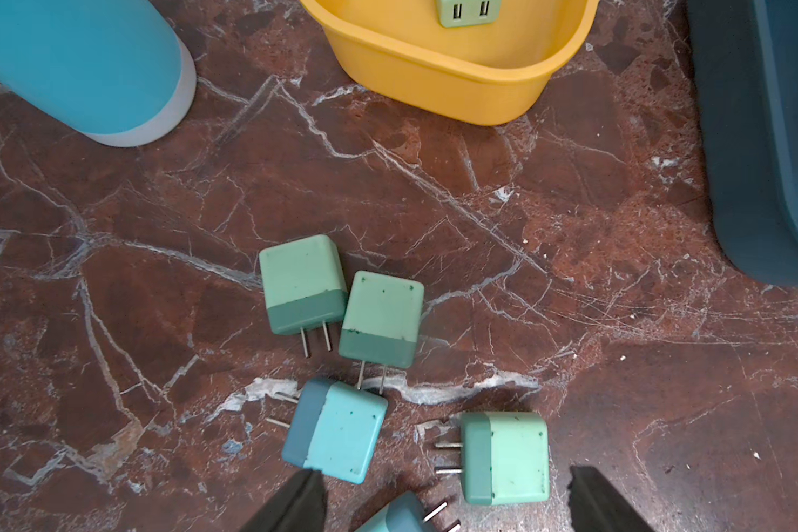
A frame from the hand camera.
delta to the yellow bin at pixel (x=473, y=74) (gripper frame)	Right: 1.4 cm, up: 9.2 cm, forward: 13.9 cm.
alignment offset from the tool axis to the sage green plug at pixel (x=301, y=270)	Left: 7.9 cm, up: 0.2 cm.
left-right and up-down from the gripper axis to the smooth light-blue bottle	Left: 17.6 cm, up: 11.1 cm.
